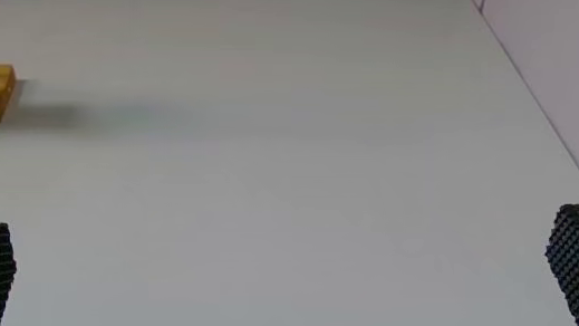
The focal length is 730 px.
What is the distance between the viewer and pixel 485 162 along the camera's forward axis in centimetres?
47.6

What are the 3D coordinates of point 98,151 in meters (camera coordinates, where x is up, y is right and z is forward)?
(0.007, -0.124, 0.467)

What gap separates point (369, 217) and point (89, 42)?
0.316m

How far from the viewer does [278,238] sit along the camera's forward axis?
39.5 cm

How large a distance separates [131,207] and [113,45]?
0.234 metres

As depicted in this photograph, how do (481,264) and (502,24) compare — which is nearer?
(481,264)

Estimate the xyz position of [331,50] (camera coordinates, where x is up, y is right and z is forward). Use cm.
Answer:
(8.8, 3.2, 60.8)

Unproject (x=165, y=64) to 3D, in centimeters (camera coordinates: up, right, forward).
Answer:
(7.6, -9.8, 57.7)

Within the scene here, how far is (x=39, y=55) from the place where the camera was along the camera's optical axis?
59.0 centimetres

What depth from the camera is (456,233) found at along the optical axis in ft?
1.343

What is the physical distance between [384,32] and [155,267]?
0.350 m

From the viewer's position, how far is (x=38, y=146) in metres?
0.468

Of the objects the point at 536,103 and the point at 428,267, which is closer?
the point at 428,267

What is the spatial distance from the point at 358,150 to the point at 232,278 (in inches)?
6.00

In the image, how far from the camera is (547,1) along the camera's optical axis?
0.553 metres

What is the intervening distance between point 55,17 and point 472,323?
47.7cm

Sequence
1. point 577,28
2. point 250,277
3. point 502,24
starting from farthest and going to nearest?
point 502,24
point 577,28
point 250,277

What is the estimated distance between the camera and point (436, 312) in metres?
0.350

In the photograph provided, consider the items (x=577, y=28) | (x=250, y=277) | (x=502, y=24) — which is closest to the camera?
(x=250, y=277)

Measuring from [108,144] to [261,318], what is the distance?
19.2 cm

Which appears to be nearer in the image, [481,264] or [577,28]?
[481,264]

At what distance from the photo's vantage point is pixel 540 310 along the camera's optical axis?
0.358 metres

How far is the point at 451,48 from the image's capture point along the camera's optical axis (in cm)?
62.1
